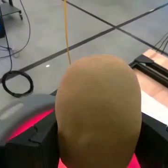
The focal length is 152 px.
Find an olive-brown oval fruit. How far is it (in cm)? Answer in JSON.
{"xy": [99, 109], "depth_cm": 7.1}
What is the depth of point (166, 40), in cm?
243.8
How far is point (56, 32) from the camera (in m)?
2.378
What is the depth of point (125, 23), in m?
2.743
